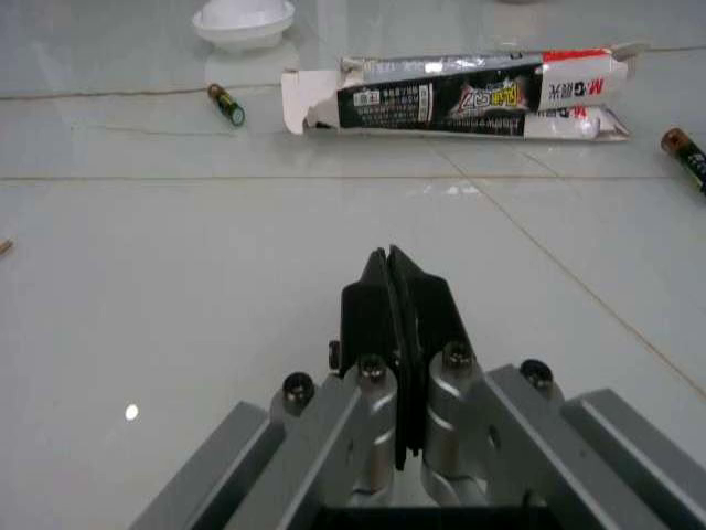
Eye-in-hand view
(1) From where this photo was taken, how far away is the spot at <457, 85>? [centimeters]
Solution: About 20.0 cm
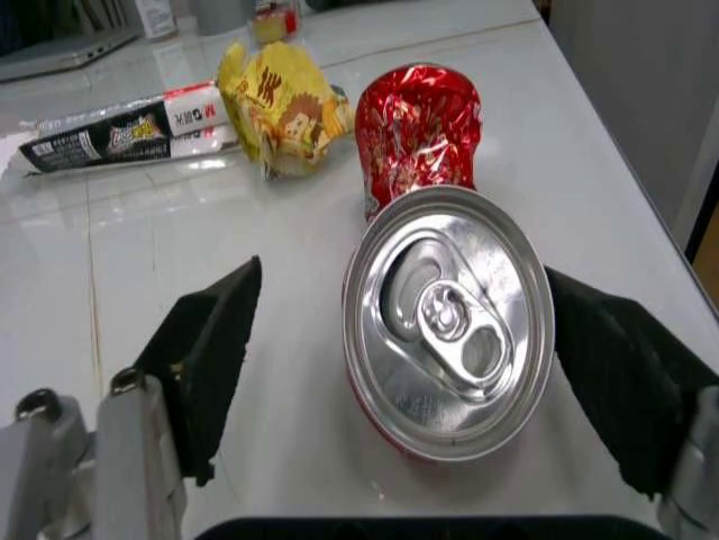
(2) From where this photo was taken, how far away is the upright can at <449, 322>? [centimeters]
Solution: About 9.5 cm
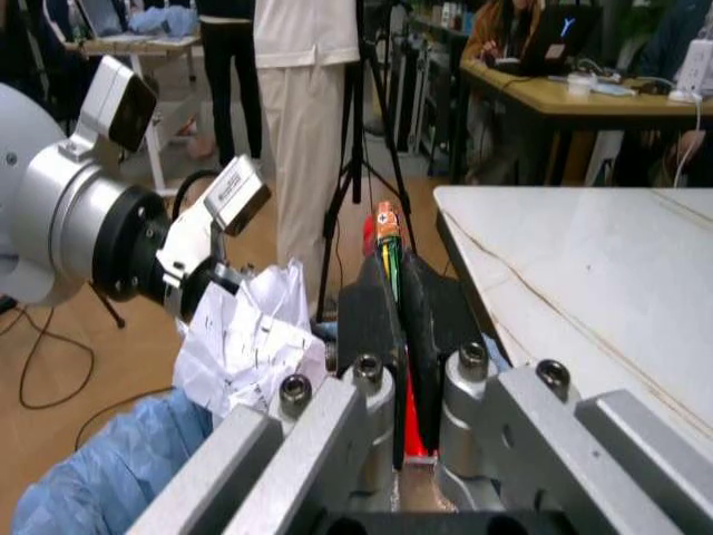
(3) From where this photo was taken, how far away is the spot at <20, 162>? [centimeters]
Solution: About 23.4 cm
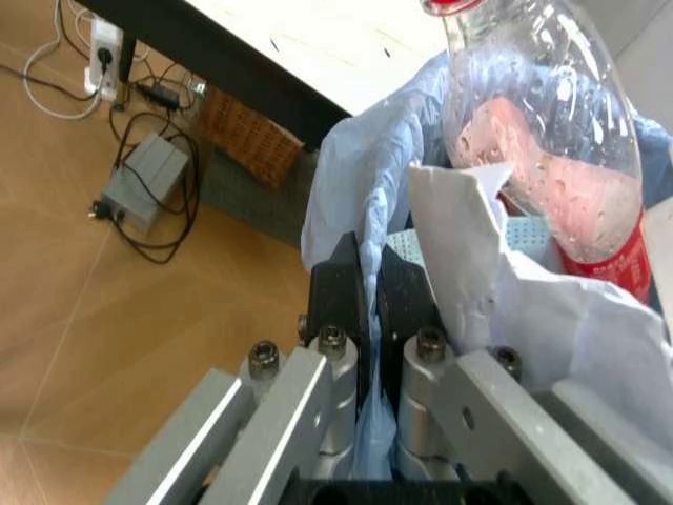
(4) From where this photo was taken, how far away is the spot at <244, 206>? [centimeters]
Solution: About 112.1 cm
